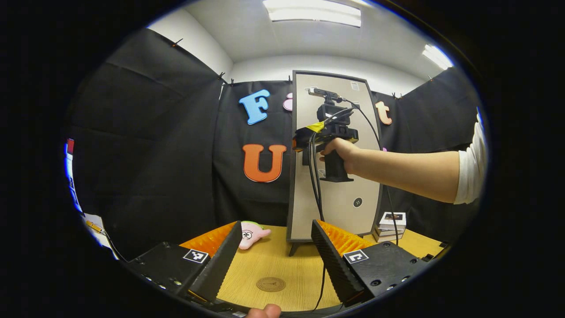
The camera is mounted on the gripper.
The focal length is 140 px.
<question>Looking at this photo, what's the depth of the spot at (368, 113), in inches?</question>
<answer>approximately 19.7 in</answer>
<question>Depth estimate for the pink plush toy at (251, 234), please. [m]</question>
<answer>approximately 0.548 m</answer>
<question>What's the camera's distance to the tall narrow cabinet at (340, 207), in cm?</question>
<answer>approximately 46.5 cm</answer>
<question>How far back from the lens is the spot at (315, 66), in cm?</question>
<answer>approximately 148.2 cm</answer>
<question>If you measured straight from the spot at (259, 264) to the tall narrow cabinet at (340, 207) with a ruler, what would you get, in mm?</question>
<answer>approximately 401 mm</answer>
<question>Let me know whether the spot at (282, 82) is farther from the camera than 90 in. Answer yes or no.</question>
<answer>no</answer>
